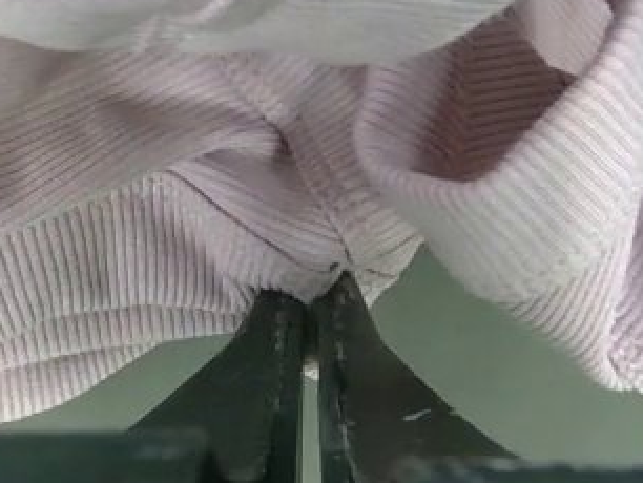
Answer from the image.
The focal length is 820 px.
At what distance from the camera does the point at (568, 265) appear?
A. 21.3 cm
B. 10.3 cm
B. 10.3 cm
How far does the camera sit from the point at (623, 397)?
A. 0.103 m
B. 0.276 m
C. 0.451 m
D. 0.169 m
D. 0.169 m
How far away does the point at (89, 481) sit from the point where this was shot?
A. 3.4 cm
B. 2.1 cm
A. 3.4 cm
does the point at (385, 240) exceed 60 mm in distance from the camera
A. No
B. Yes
B. Yes
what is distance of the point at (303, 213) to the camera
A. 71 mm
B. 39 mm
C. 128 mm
C. 128 mm
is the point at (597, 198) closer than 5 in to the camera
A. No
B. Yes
B. Yes
